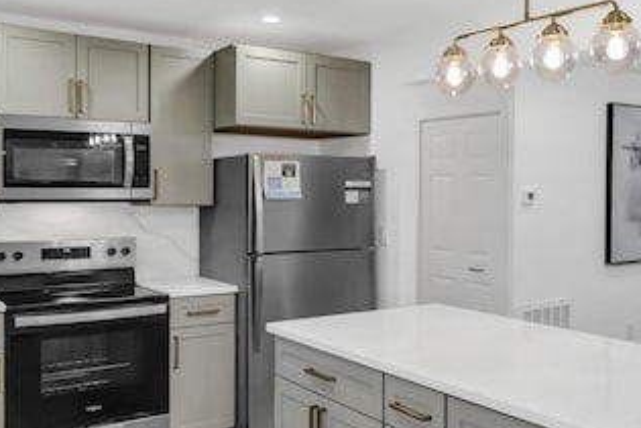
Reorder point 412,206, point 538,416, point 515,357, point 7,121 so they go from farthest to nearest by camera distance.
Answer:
point 412,206 → point 7,121 → point 515,357 → point 538,416

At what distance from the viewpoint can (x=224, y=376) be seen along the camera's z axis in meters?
4.18

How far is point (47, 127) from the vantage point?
3.91 metres

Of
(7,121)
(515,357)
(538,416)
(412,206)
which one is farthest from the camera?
(412,206)

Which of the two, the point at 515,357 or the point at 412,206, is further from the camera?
the point at 412,206

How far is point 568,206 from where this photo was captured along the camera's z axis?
513cm

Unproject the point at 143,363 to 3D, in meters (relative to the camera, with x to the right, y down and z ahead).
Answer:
(-0.92, 0.78, 3.91)

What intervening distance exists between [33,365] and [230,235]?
126cm

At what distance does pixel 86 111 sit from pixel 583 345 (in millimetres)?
2847

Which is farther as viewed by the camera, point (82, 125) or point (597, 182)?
point (597, 182)

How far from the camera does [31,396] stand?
11.8 feet

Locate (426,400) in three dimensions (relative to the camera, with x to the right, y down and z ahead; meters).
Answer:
(0.31, 0.54, 2.10)

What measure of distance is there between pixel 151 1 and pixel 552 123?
2.75m

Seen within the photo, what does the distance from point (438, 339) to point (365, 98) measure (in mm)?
2525

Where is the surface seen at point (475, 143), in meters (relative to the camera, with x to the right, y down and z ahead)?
(1.03, -0.46, 4.82)

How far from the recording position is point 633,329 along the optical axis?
5.62 m

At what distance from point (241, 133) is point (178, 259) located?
88 centimetres

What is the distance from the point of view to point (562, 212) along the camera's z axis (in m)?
5.08

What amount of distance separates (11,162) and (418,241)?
2.44 meters

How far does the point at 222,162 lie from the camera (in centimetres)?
445

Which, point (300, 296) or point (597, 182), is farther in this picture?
point (597, 182)

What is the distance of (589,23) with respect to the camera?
3.33m

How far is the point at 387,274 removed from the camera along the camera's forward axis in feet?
15.6
